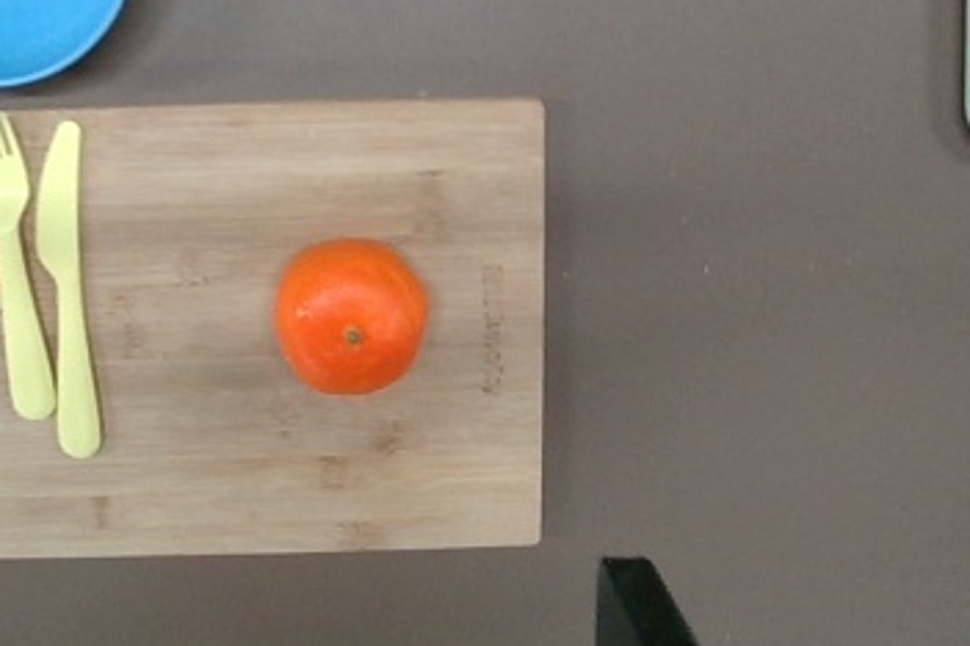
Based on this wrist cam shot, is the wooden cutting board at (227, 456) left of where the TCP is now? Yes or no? Yes.
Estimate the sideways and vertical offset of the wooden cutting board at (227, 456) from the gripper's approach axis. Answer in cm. 5.4 centimetres to the left, then 11.7 centimetres down.
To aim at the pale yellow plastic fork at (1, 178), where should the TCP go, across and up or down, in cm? 16.2 centimetres to the left, then 3.0 centimetres up.
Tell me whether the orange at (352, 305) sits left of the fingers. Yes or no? No.
